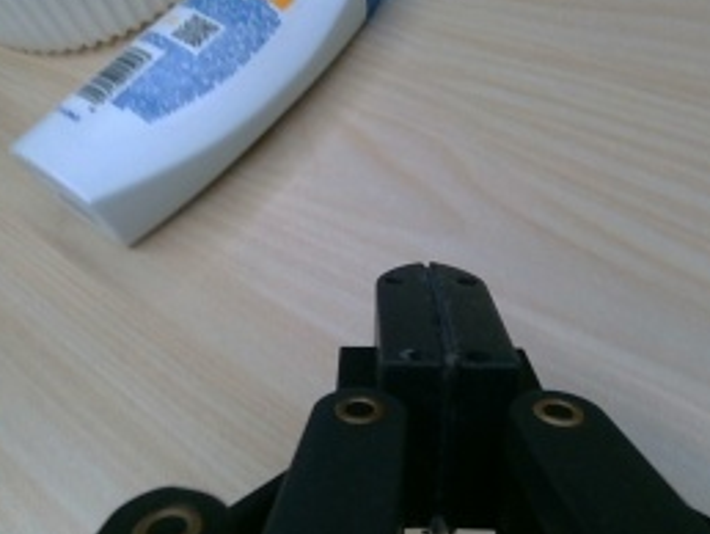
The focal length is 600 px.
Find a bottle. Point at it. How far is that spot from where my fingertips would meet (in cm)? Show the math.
Where the fingertips would meet: pixel (411, 312), depth ≈ 11.2 cm
Bottle: pixel (160, 122), depth ≈ 18.9 cm
Forward = object depth - fingertip depth = 18.9 - 11.2 = 7.7 cm
Right of the fingertips ≈ -7.3 cm
Down from the fingertips ≈ -5.5 cm
Distance = sqrt(forward^2 + right^2 + down^2) = sqrt(7.7^2 + (-7.3)^2 + (-5.5)^2) = 12.0 cm
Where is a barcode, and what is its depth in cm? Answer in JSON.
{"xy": [133, 59], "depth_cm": 19.9}
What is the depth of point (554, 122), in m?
0.20
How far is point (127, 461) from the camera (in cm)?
16.6
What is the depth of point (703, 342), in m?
0.16
